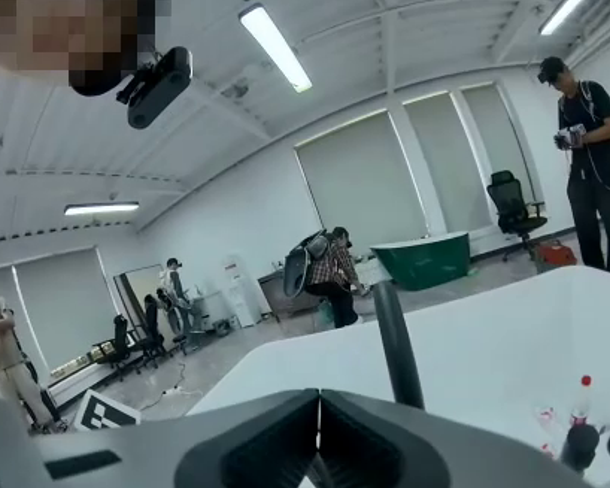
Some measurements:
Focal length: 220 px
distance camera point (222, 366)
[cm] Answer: That's 252.6 centimeters.
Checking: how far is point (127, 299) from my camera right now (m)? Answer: About 4.023 meters.
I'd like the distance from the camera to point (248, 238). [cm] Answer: About 426.0 centimeters from the camera.
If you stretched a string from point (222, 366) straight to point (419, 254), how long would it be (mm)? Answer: That's roughly 2922 millimeters.
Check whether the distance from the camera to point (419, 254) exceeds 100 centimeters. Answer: Yep.
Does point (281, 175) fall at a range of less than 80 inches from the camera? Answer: Nope.
